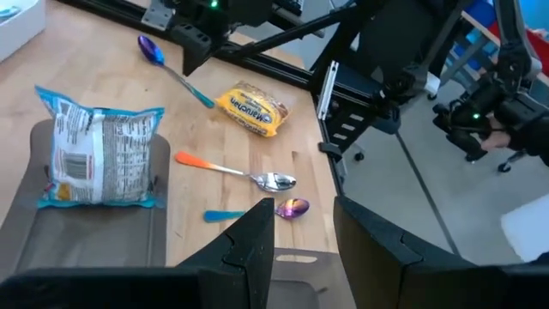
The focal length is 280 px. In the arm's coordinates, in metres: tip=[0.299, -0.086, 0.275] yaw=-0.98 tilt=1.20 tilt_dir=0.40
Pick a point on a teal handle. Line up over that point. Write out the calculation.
Teal handle: at (214, 215)
Going straight down, the gripper lands: below the picture
Offset right in the picture ≈ 0.020 m
Offset up in the picture ≈ 0.167 m
Picture right, in the arm's axes = (cos(yaw), sin(yaw)) = (cos(-0.98), sin(-0.98)) = (0.557, -0.830)
Picture up, in the arm's axes = (-sin(yaw), cos(yaw)) = (0.830, 0.557)
Move = offset right × picture right + offset up × picture up = 0.020 × (0.557, -0.830) + 0.167 × (0.830, 0.557) = (0.150, 0.076) m
Target = tip + move = (0.299, -0.086) + (0.150, 0.076) = (0.449, -0.010) m
Distance to move = √(0.150² + 0.076²) = 0.168 m
Lined up before moving (within 0.02 m)? 0.168 ≥ 0.02, so no
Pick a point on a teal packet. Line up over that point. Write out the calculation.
Teal packet: at (99, 164)
Going straight down, the gripper lands: below the picture
Offset right in the picture ≈ -0.128 m
Offset up in the picture ≈ 0.143 m
Picture right, in the arm's axes = (cos(yaw), sin(yaw)) = (cos(-0.98), sin(-0.98)) = (0.557, -0.830)
Picture up, in the arm's axes = (-sin(yaw), cos(yaw)) = (0.830, 0.557)
Move = offset right × picture right + offset up × picture up = -0.128 × (0.557, -0.830) + 0.143 × (0.830, 0.557) = (0.047, 0.186) m
Target = tip + move = (0.299, -0.086) + (0.047, 0.186) = (0.346, 0.100) m
Distance to move = √(0.047² + 0.186²) = 0.192 m
Lined up before moving (within 0.02 m)? 0.192 ≥ 0.02, so no
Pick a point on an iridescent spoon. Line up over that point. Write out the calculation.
Iridescent spoon: at (292, 207)
Going straight down, the gripper lands: below the picture
Offset right in the picture ≈ 0.137 m
Offset up in the picture ≈ 0.206 m
Picture right, in the arm's axes = (cos(yaw), sin(yaw)) = (cos(-0.98), sin(-0.98)) = (0.557, -0.830)
Picture up, in the arm's axes = (-sin(yaw), cos(yaw)) = (0.830, 0.557)
Move = offset right × picture right + offset up × picture up = 0.137 × (0.557, -0.830) + 0.206 × (0.830, 0.557) = (0.247, 0.001) m
Target = tip + move = (0.299, -0.086) + (0.247, 0.001) = (0.546, -0.085) m
Distance to move = √(0.247² + 0.001²) = 0.247 m
Lined up before moving (within 0.02 m)? 0.247 ≥ 0.02, so no
